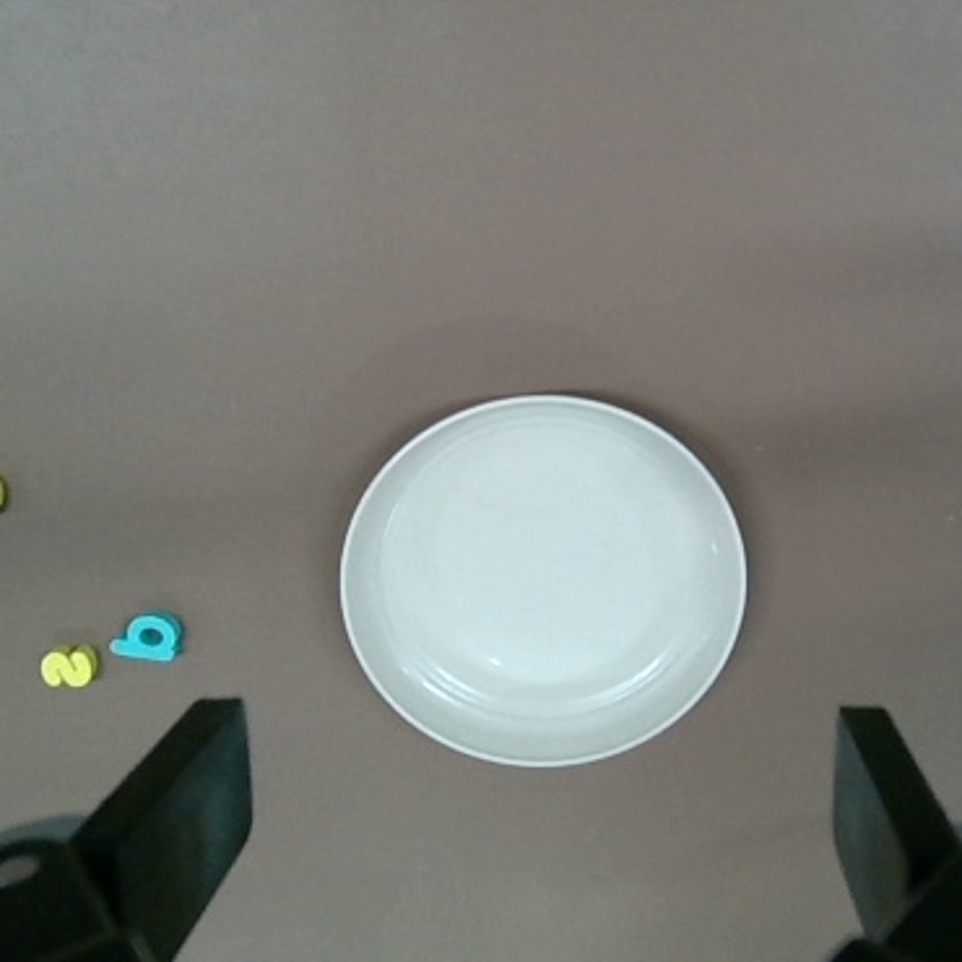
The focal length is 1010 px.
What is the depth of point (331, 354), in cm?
48.5
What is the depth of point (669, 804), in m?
0.552
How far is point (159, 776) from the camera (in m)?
0.125
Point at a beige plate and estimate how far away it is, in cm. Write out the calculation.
Location: (544, 578)
Opposite edges: (339, 581), (747, 581)
Size in pixels = 747 - 339 = 408 px
True size ≈ 20.1 cm
Distance from the camera = focal length · true size / size in pixels = 1010 · 20.1 / 408 = 49.8 cm
